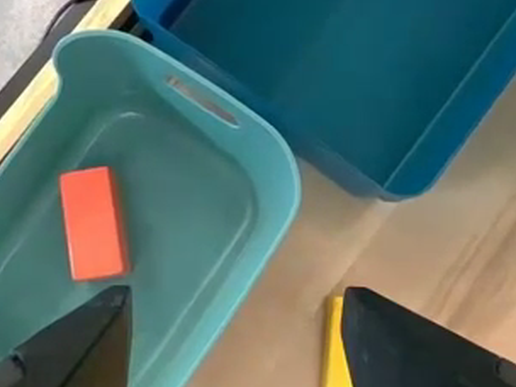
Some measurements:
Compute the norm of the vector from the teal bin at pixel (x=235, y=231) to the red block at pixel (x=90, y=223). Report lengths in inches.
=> It's about 3.3in.
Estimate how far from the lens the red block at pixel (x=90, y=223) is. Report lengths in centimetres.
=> It's roughly 30.4cm from the lens.
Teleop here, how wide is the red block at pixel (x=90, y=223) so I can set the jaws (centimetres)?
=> Around 3.1cm across.
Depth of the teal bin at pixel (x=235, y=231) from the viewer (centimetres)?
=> Estimated at 32.7cm.
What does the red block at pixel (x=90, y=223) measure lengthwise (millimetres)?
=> It's about 60mm long.
